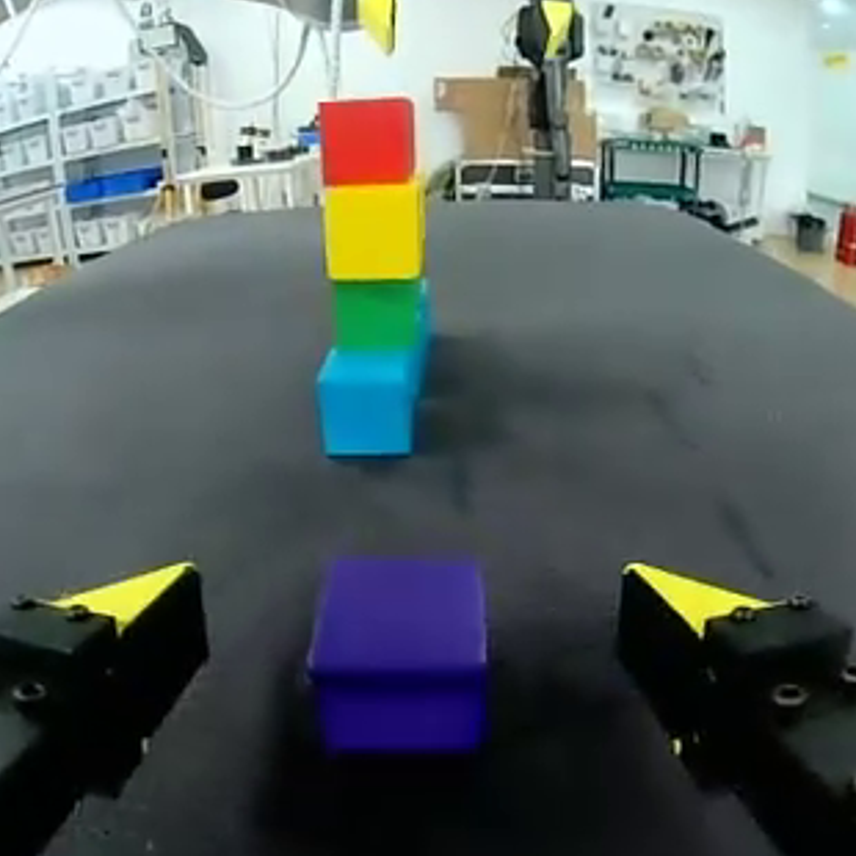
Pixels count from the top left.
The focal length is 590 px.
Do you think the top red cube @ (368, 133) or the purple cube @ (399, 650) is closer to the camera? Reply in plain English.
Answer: The purple cube is closer.
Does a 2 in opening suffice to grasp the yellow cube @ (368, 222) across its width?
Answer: Yep.
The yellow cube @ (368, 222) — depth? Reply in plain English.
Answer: Its depth is about 7.2 in.
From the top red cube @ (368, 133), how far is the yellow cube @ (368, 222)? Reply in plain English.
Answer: Close to 1.3 in.
